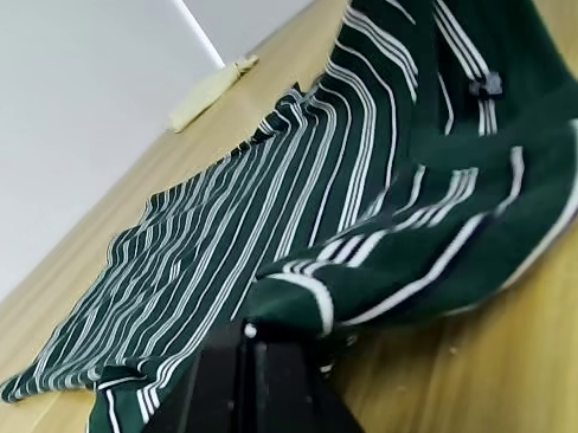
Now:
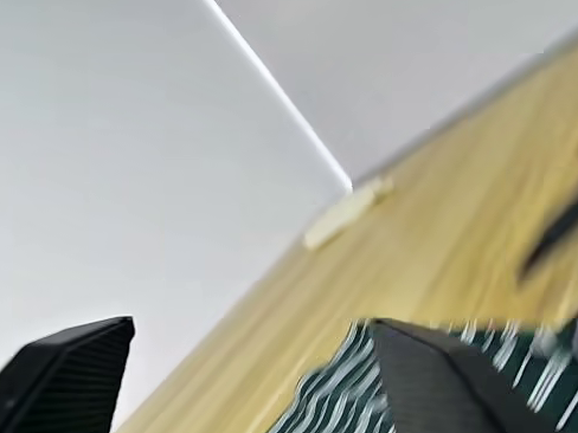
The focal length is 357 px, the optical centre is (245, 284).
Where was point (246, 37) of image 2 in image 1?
out of view
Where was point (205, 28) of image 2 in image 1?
out of view
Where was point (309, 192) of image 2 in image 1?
[175, 68]
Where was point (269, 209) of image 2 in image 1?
[129, 83]
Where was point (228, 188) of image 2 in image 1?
[74, 49]
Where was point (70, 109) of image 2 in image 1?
out of view
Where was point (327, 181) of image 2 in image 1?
[195, 58]
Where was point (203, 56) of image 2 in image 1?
out of view
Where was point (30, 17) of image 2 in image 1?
out of view
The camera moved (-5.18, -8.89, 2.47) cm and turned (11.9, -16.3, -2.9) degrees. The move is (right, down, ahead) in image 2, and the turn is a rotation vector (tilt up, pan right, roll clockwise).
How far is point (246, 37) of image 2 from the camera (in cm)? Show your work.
Match in image 1: out of view, so can't triangulate
Depth ≈ 91.2 cm
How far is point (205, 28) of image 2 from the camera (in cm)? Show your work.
Match in image 1: out of view, so can't triangulate
Depth ≈ 84.0 cm
